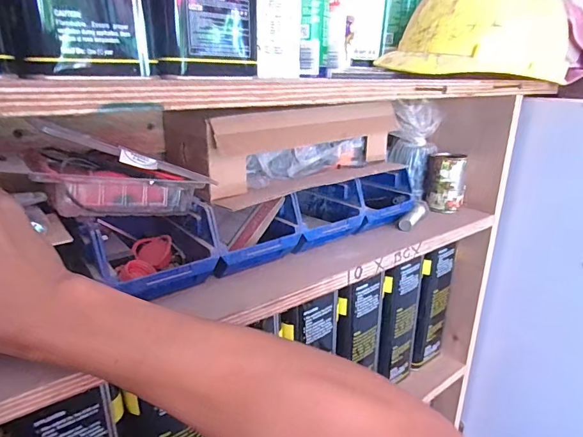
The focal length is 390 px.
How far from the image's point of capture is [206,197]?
0.40m

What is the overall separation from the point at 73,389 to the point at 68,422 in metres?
0.07

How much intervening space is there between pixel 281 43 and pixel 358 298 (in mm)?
343

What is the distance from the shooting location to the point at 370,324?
55.1 centimetres

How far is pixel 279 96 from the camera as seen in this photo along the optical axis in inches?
12.50

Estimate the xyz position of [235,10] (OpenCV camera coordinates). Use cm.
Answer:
(-4.6, -17.1, 32.5)

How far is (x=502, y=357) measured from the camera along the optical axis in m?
0.69

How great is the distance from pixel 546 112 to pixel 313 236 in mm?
388

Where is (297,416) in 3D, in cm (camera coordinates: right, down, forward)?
(0.3, 11.3, 22.5)

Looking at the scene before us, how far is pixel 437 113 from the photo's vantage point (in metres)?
0.62

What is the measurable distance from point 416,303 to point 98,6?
1.799 ft

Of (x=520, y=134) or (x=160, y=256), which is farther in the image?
(x=520, y=134)

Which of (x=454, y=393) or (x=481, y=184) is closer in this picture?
(x=481, y=184)

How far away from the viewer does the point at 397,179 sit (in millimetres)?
556

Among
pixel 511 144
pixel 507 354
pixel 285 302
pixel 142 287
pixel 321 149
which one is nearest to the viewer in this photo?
pixel 142 287

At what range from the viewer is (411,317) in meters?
0.62

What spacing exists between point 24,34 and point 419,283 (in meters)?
0.55

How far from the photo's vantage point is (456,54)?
18.52 inches

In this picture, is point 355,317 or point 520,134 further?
point 520,134

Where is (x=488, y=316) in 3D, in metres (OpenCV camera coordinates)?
(0.346, 0.172, 0.692)

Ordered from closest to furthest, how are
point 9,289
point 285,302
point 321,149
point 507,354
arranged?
1. point 9,289
2. point 285,302
3. point 321,149
4. point 507,354

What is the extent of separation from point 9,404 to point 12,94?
198 millimetres

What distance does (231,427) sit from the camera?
232 mm
